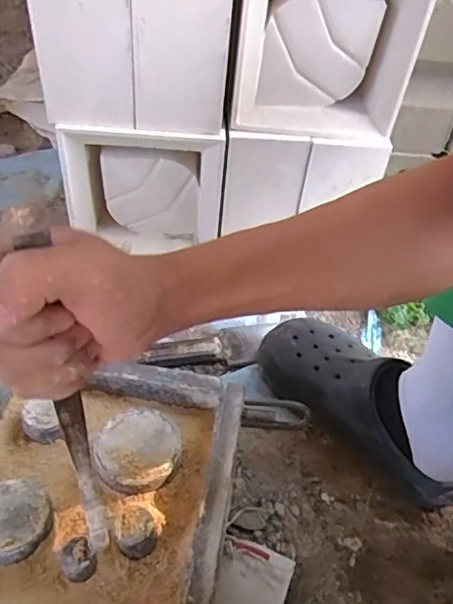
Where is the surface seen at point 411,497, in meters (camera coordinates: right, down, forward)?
(0.204, 0.214, 0.591)

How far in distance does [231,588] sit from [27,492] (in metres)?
0.206

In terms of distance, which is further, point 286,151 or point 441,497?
point 286,151

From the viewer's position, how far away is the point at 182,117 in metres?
0.622

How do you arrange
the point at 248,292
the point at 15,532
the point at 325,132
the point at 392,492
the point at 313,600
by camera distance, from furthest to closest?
the point at 325,132
the point at 392,492
the point at 313,600
the point at 15,532
the point at 248,292

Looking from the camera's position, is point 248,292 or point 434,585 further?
point 434,585

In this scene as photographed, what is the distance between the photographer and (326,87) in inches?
25.50

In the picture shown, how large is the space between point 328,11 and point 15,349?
521 mm

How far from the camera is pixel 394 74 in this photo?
2.024ft

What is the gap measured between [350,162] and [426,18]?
7.11 inches

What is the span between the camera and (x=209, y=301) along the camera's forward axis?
0.960ft

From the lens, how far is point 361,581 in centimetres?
52.3

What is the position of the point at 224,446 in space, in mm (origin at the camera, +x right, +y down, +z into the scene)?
(-2, 125, 470)

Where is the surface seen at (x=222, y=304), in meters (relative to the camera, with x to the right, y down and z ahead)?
(-0.002, 0.001, 0.298)

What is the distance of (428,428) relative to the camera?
53.3 centimetres

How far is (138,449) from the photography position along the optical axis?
46.4 centimetres

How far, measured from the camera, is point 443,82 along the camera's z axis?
695 mm

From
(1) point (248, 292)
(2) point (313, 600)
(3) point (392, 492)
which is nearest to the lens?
(1) point (248, 292)

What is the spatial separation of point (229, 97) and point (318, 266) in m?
0.384

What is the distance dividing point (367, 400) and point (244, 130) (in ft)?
1.156

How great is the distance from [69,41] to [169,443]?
425 mm

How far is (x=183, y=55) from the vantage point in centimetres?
57.7

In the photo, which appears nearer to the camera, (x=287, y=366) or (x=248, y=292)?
(x=248, y=292)
